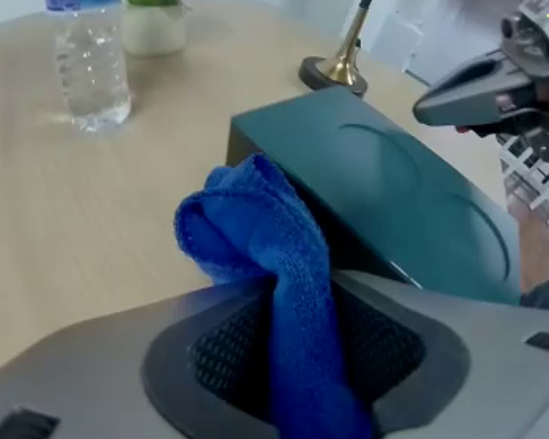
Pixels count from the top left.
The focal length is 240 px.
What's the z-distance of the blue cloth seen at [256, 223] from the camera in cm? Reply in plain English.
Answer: It's about 10.6 cm away.
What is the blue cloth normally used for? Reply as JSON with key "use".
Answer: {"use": "wiping and drying surfaces"}
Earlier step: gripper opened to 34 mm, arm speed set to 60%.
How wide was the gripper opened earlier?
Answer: The gripper was opened to 34 mm.
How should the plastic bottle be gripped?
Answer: Grip it gently around the middle and keep it upright, as thin plastic can crumple.
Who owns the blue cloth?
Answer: I can't tell from the photo who owns the blue cloth.
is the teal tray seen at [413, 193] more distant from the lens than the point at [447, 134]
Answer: No
